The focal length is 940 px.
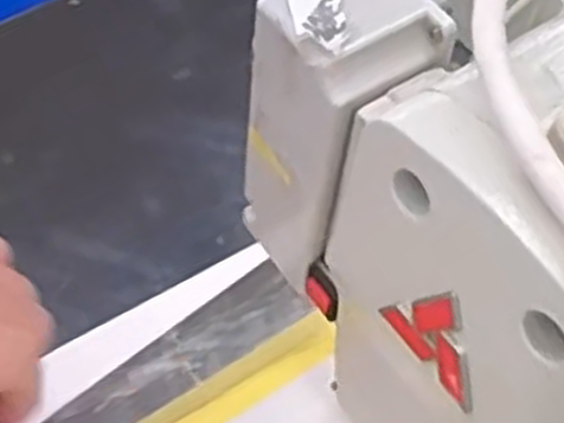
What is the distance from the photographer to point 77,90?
572 millimetres

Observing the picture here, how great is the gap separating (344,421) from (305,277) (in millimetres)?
140

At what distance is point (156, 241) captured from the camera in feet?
1.688

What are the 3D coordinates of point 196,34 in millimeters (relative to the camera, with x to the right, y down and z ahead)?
(-55, -113, 592)

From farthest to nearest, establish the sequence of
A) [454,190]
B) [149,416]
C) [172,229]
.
[172,229], [149,416], [454,190]

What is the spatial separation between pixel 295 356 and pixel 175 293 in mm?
74

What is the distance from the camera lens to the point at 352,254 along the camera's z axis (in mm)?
306

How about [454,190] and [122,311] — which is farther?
[122,311]

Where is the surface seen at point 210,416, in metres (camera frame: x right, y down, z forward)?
(-0.036, 0.101, 0.468)

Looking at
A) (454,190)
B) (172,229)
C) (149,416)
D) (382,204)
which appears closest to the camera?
(454,190)

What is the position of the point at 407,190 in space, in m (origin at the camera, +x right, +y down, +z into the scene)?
(0.033, -0.006, 0.260)

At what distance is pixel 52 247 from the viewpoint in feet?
1.685

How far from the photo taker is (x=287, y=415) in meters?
0.470

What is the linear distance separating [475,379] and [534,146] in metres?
0.075

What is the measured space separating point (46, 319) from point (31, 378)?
25 mm

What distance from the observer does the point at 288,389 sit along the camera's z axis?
0.477m

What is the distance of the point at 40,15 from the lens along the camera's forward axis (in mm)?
614

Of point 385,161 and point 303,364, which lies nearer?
point 385,161

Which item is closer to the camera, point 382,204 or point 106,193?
point 382,204

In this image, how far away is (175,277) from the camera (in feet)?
1.678

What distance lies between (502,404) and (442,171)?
6.7 centimetres

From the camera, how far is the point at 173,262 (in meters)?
0.513

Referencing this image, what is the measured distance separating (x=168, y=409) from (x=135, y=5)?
11.01 inches
